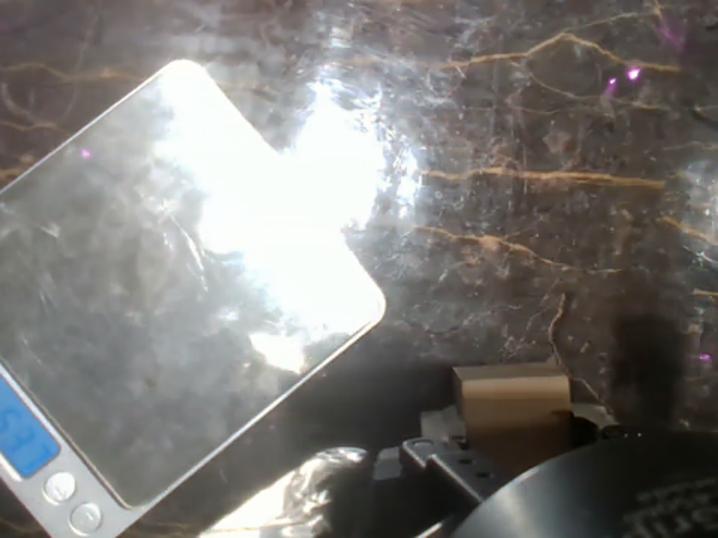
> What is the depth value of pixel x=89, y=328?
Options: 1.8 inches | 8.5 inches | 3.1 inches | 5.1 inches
8.5 inches
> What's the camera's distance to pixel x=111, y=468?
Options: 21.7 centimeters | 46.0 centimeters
21.7 centimeters
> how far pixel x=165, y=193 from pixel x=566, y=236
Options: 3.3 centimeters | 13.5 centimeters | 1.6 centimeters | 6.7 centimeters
13.5 centimeters
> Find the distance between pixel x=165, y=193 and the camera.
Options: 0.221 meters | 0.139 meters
0.221 meters
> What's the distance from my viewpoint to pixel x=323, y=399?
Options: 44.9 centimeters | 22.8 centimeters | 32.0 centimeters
22.8 centimeters
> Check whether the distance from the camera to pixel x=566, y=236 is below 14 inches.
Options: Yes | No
Yes
